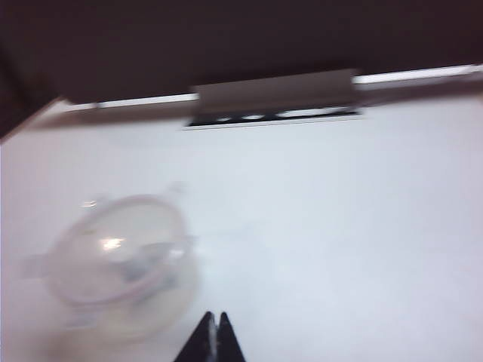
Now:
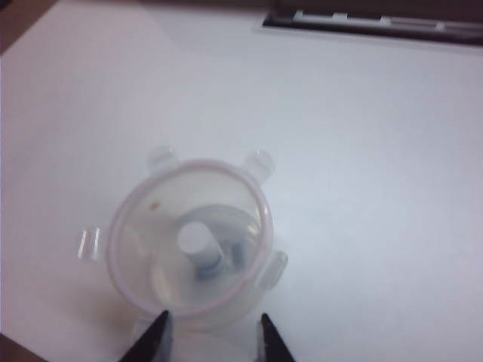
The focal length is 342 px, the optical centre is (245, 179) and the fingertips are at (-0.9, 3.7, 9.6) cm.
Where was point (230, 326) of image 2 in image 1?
[163, 329]
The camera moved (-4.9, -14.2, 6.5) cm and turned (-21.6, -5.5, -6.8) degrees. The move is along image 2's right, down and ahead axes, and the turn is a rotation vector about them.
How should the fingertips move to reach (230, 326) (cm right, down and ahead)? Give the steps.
Match in image 1: (163, 329)
Lens distortion: small
With the camera's turn undone = (163, 329) rotated by (21.6, 5.5, 6.8) degrees = (194, 183)
Shift in y = 183 - 326 = -143 px
Pixels from centre = 183 - 179 = 4 px
Depth = (focal length * move down - pixels from centre * move ahead) / shift = (342 * (-14.2) - 4 * 6.5) / (-143) = (-4856.4 - 26) / (-143) = -4882.4 / (-143) = 34.1 cm
Right of the camera: about -1.5 cm
Down from the camera: about 14.5 cm
Offset = (right, down, depth) - fingertips = (-1.5, 14.5, 34.1) - (-0.9, 3.7, 9.6) = (-0.6, 10.8, 24.5) cm
Between the fingers? no
